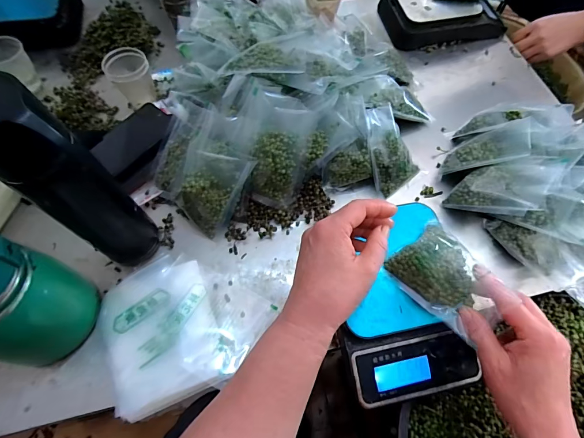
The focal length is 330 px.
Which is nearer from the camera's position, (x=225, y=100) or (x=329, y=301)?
(x=329, y=301)

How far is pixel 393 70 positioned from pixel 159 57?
426 millimetres

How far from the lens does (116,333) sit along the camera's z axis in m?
0.39

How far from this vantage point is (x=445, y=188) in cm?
49.0

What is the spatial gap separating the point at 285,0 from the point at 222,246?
0.42m

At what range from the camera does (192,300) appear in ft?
1.32

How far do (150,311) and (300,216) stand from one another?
220 mm

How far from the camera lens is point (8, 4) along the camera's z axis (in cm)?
59.4

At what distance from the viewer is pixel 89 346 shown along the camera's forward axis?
15.45 inches

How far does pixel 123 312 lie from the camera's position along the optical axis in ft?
1.32

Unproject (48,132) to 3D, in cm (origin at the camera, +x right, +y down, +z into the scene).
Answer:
(-17.7, -6.3, 25.1)

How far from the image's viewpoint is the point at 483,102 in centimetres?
56.5

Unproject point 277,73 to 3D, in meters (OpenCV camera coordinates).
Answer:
(-0.019, -0.188, 0.433)

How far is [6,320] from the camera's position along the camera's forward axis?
1.038 ft

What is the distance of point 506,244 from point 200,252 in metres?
0.40

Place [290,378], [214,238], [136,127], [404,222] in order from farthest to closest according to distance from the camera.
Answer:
[136,127], [214,238], [404,222], [290,378]

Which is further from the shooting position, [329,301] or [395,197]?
[395,197]

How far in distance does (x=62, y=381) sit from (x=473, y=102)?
0.71 meters

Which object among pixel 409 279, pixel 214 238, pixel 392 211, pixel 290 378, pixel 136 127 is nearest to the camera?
pixel 290 378

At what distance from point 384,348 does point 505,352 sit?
0.375 feet

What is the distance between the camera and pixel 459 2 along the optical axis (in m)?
0.61

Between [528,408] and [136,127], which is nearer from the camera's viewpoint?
[528,408]

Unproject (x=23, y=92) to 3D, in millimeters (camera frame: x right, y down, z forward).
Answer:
(-194, -91, 249)
